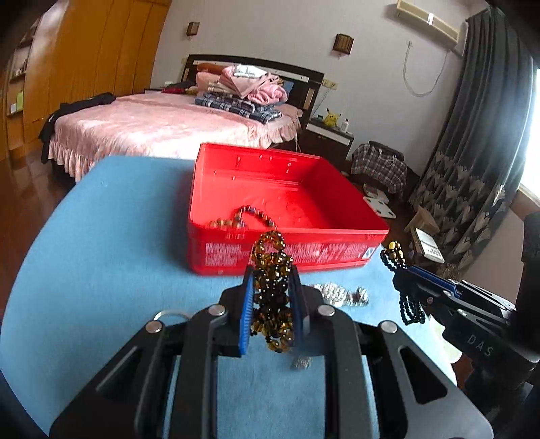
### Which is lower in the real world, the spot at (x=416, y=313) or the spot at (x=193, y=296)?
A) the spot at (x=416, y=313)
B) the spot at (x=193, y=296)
B

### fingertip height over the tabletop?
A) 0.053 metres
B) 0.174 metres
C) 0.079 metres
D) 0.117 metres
C

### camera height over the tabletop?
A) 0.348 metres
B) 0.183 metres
B

